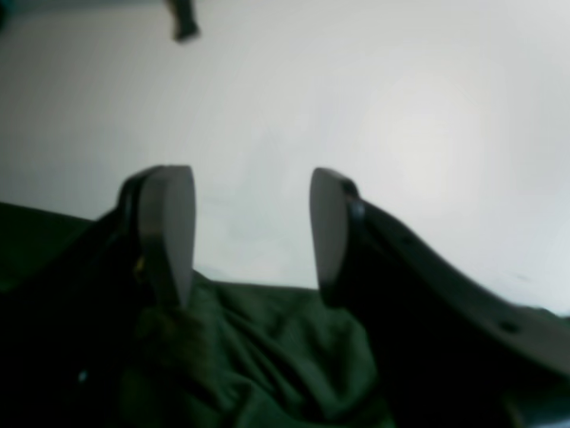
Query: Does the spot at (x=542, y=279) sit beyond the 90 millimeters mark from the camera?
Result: yes
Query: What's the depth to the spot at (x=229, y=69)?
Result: 321 millimeters
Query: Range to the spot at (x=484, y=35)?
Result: 294 millimeters
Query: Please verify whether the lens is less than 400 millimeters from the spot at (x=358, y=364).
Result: yes
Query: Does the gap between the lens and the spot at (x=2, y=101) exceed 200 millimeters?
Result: yes
